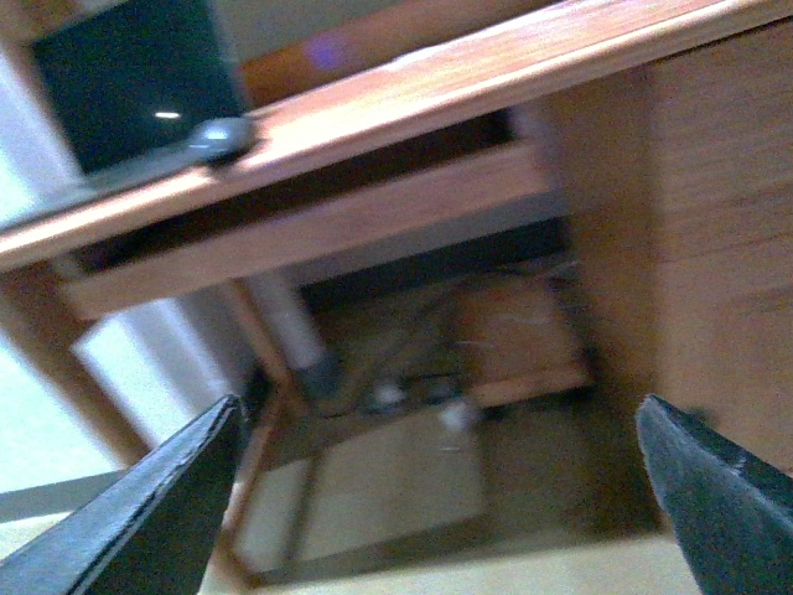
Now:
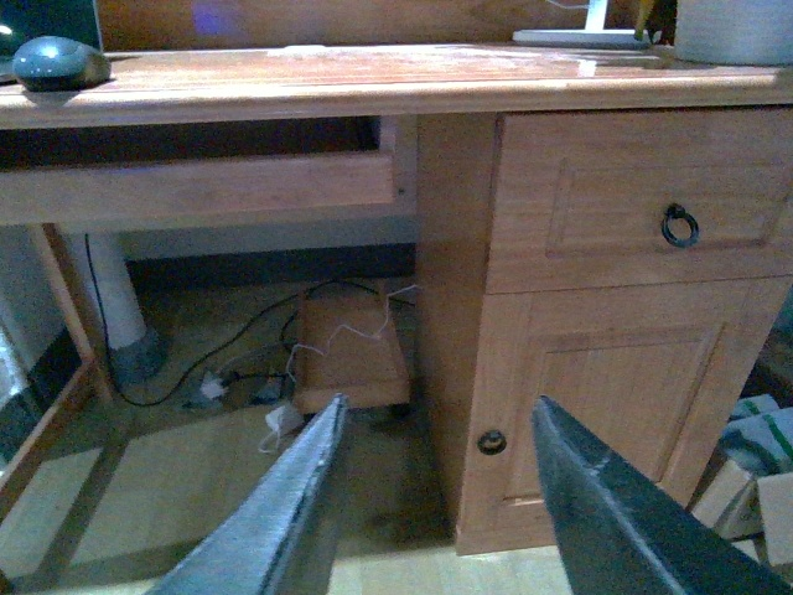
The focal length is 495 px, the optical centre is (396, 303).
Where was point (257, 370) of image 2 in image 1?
[427, 371]
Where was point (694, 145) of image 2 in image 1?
out of view
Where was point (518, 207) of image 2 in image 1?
[684, 159]
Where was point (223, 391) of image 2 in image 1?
[401, 394]
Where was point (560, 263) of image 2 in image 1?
[748, 209]
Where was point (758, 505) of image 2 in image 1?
out of view
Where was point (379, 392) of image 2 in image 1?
[554, 377]
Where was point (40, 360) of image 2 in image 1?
[243, 389]
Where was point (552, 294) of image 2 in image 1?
[742, 246]
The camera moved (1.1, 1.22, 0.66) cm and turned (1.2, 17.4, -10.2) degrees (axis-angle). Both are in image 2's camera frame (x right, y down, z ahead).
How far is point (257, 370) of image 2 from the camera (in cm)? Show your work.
In image 1: (427, 371)
Lens distortion: small
With the camera's turn undone = (427, 371) rotated by (-1.2, -17.4, 10.2) degrees = (261, 375)
Disparity in y = 375 - 370 = 5 px, too small to triangulate
Depth by eye ≈ 125.0 cm
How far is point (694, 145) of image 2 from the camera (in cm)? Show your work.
In image 1: out of view, so can't triangulate
Depth by eye ≈ 47.3 cm
